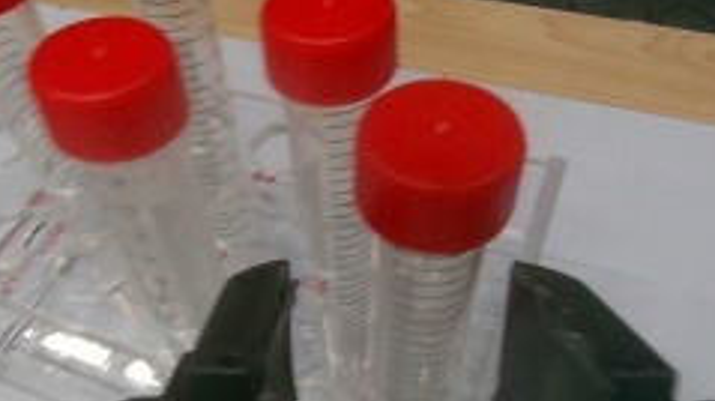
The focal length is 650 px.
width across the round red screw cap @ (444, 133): 1.9 cm
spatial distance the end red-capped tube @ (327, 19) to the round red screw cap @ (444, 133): 3.0 cm
